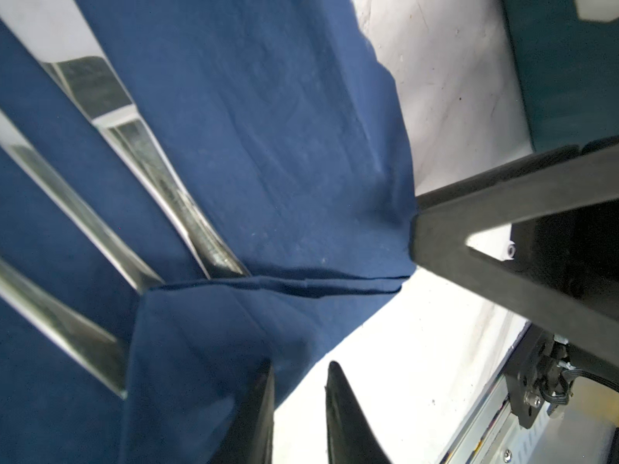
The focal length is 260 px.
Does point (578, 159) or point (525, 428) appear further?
point (525, 428)

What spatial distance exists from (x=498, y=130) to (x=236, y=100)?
0.189 metres

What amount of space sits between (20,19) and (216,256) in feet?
0.238

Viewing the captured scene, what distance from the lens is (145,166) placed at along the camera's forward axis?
7.4 cm

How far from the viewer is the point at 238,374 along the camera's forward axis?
0.092 m

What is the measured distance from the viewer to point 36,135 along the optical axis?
0.206 feet

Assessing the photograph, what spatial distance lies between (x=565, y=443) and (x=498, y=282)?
39.7cm

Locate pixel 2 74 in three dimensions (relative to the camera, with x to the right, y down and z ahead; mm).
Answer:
(-72, -35, 59)

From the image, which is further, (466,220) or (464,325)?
(464,325)

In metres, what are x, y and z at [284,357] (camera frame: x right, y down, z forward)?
(-0.010, 0.045, 0.101)

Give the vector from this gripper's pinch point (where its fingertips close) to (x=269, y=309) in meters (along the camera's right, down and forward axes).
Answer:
(-0.011, -0.023, 0.001)

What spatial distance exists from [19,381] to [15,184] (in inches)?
1.86

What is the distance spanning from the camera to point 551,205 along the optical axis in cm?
7.0

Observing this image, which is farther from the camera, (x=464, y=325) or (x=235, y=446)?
(x=464, y=325)

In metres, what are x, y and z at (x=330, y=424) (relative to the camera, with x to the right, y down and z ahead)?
(0.006, 0.057, 0.084)

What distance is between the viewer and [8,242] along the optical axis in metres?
0.062

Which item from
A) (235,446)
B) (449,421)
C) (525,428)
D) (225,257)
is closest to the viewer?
(235,446)

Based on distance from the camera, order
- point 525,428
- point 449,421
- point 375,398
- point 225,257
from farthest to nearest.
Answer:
point 525,428 → point 449,421 → point 375,398 → point 225,257

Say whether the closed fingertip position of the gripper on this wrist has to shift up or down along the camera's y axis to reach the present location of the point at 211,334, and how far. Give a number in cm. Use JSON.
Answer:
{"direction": "up", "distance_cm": 1.8}

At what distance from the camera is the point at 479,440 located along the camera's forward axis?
0.210 metres

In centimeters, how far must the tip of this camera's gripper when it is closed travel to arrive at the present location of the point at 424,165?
11.8

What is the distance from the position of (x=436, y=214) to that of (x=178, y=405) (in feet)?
0.326

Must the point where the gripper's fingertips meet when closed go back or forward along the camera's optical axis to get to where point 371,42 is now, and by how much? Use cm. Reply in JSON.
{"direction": "forward", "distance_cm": 2.1}

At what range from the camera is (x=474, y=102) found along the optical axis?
0.166 m

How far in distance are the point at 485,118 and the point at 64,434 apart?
0.807ft

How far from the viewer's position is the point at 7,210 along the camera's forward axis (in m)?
0.062

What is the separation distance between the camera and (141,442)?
8.0 centimetres
